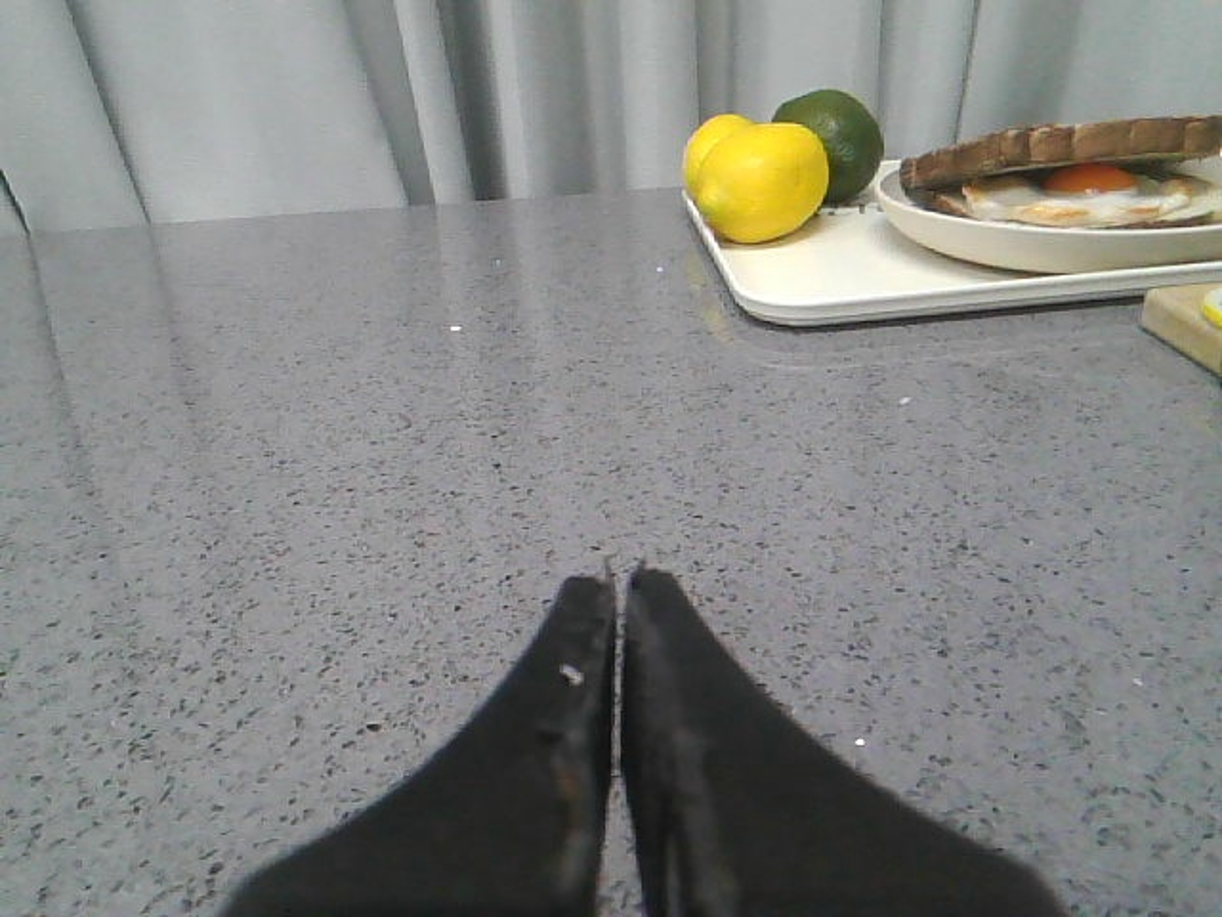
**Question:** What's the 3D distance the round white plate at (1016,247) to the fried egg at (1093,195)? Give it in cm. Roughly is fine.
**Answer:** 7

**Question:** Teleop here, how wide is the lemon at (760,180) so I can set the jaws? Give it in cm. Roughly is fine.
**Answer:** 7

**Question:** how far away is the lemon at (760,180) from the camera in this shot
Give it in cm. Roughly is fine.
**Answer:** 49

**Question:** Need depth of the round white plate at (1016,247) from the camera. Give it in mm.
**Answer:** 426

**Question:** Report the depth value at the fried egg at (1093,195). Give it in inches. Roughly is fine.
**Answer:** 18

